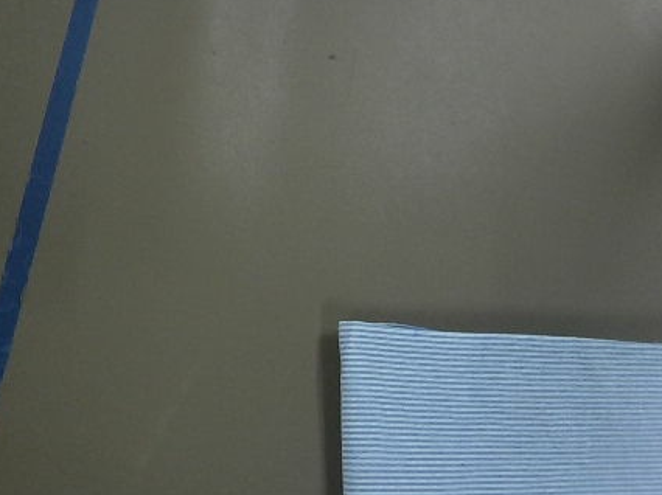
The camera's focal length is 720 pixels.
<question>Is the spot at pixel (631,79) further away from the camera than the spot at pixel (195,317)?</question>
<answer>Yes</answer>
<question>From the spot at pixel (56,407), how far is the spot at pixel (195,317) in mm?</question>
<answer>Approx. 66 millimetres</answer>
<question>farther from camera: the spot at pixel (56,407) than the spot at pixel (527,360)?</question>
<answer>No</answer>
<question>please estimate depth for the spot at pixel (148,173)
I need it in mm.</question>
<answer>Approx. 315 millimetres</answer>
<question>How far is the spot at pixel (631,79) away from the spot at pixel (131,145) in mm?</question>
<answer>Approx. 286 millimetres</answer>
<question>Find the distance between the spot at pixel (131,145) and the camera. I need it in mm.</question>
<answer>Approx. 316 millimetres</answer>
